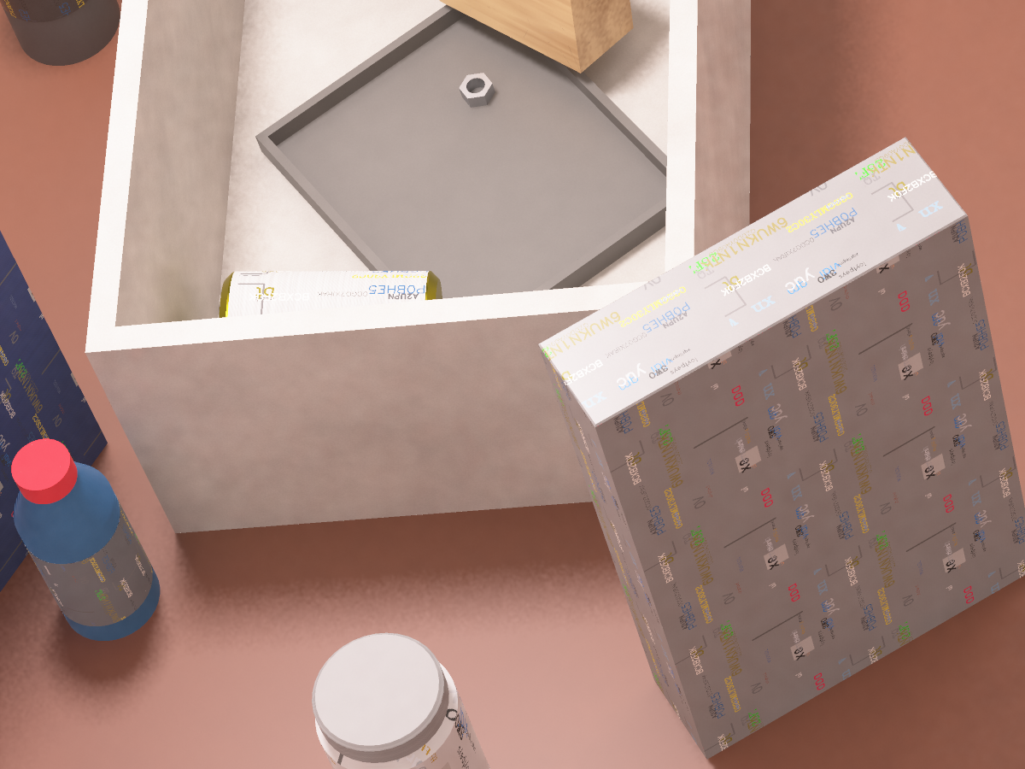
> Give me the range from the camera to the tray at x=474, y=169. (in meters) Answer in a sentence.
The tray at x=474, y=169 appears at a camera distance of 2.38 m.
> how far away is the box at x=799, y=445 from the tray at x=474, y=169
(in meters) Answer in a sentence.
The distance of the tray at x=474, y=169 from the box at x=799, y=445 is about 0.43 m.
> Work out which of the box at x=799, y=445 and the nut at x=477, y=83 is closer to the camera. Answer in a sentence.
Between the nut at x=477, y=83 and the box at x=799, y=445, the nearer to the camera turns out to be the box.
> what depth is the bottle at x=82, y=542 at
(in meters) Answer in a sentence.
Seen from the camera, the bottle at x=82, y=542 lies at a depth of 2.19 m.
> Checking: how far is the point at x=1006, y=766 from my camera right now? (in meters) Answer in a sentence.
The camera sees the point at x=1006, y=766 at a depth of 2.13 m.
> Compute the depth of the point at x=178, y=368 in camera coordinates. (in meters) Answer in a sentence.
From the lens, the point at x=178, y=368 is about 2.17 m away.
